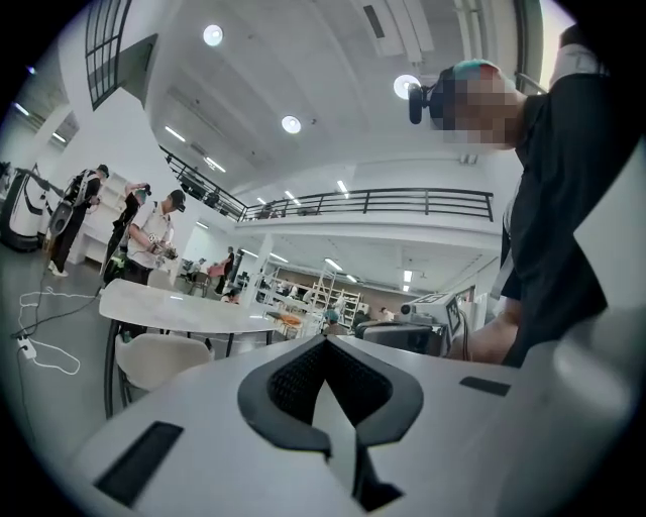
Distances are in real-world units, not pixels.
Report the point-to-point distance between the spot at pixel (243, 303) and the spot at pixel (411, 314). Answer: 4.38 m
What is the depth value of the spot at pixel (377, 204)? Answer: 3.05 m
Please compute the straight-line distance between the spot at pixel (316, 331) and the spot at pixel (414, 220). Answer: 3.08 m
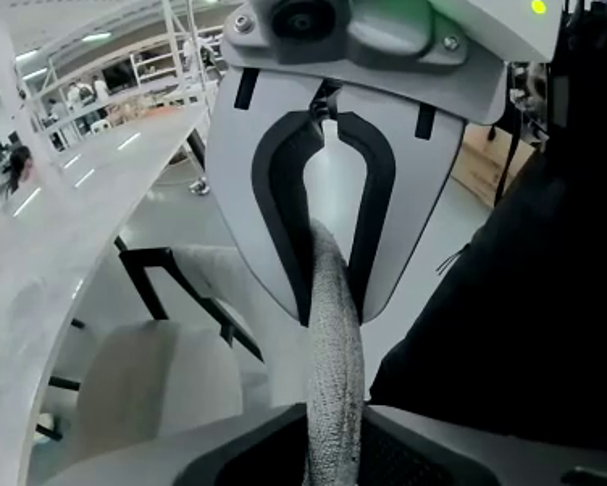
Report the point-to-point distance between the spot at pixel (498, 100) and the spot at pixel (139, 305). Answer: 1.46 m
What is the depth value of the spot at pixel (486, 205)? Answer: 1.46 m
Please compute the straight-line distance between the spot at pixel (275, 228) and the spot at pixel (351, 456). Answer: 0.10 m
